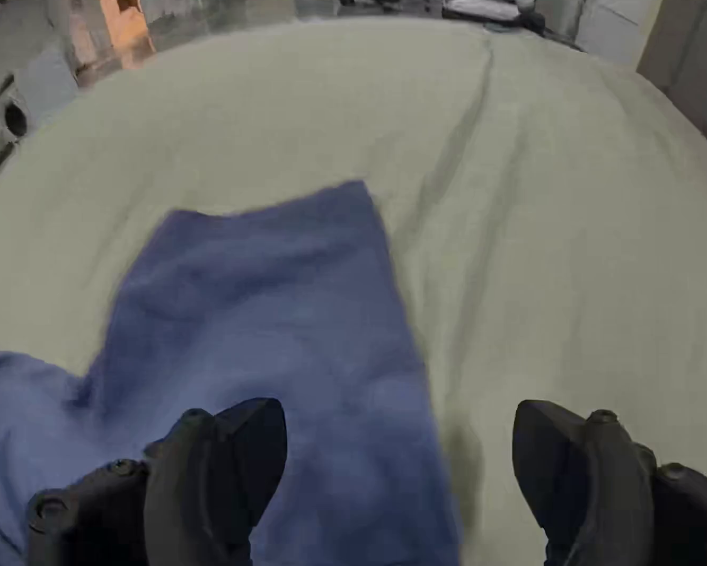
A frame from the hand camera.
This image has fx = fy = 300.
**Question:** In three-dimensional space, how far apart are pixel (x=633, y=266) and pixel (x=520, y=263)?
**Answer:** 4.0 inches

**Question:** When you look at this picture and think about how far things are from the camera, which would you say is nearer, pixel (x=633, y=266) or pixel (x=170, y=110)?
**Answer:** pixel (x=633, y=266)

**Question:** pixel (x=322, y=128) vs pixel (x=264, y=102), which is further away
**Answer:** pixel (x=264, y=102)

